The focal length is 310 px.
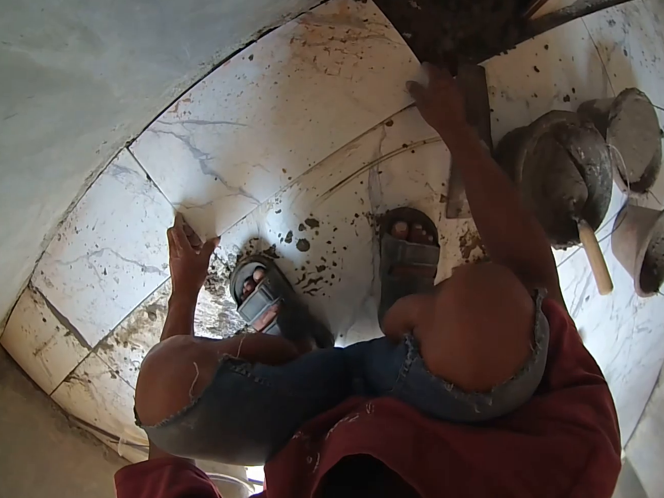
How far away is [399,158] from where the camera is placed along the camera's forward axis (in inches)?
20.47

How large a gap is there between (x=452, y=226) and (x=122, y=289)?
2.326ft

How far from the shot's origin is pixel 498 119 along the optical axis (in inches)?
19.57

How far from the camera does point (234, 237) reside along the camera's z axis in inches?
21.92

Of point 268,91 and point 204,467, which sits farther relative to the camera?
point 204,467

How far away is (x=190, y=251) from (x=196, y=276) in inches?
1.74

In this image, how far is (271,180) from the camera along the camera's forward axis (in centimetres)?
51.6

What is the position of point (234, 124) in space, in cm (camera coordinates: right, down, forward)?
(-15.9, -21.0, 47.3)

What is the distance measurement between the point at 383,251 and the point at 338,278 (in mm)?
105

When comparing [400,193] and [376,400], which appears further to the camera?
[400,193]

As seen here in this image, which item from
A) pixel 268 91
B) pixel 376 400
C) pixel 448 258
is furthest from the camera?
pixel 448 258

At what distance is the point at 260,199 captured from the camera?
527mm

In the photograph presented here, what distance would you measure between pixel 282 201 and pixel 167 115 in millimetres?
262

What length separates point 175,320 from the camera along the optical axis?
17.47 inches

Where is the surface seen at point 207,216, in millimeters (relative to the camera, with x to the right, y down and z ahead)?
(-223, -62, 532)

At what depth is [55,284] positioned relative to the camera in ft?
1.828

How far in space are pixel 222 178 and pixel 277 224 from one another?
128 mm

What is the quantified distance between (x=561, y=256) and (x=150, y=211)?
93.4cm

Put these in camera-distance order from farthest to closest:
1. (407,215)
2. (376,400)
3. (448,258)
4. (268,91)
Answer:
(448,258) → (407,215) → (268,91) → (376,400)

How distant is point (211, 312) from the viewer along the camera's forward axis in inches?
24.22

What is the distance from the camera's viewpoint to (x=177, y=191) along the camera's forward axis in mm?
509

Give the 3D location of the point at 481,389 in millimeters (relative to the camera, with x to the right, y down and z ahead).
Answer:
(94, 85, 164)
